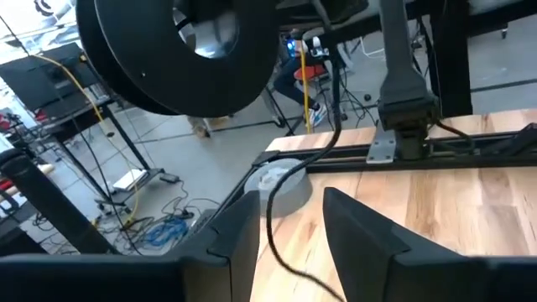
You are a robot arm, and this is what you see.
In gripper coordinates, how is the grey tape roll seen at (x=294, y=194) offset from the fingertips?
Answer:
3.3 cm right, 19.5 cm down, 36.7 cm forward
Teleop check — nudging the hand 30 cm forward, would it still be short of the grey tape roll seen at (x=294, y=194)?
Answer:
Yes
